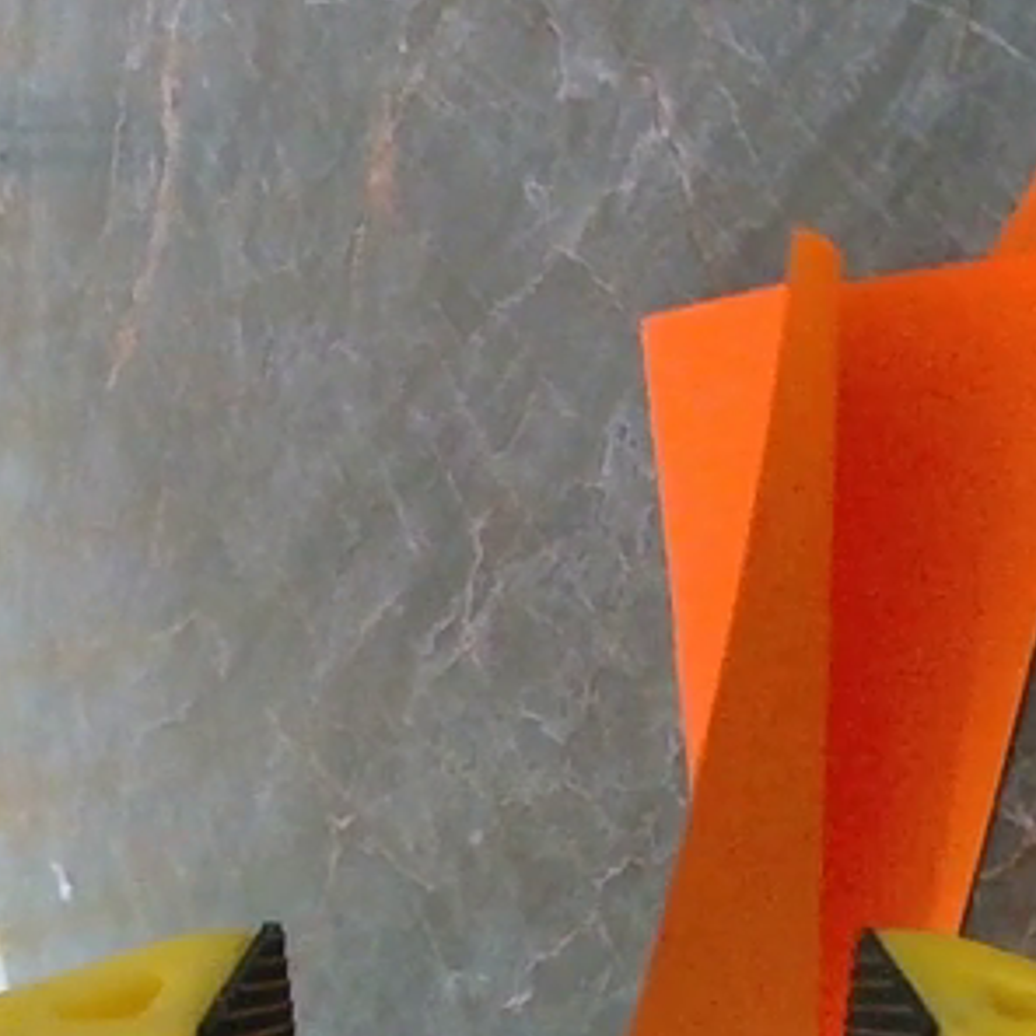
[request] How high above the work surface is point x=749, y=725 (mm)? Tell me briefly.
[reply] It's 17 millimeters up.
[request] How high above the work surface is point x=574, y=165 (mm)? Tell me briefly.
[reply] It's 0 millimeters up.
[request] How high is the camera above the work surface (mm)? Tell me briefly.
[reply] The camera is at 129 millimeters.
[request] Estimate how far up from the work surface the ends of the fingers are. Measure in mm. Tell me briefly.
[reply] The drop is 80 millimeters.
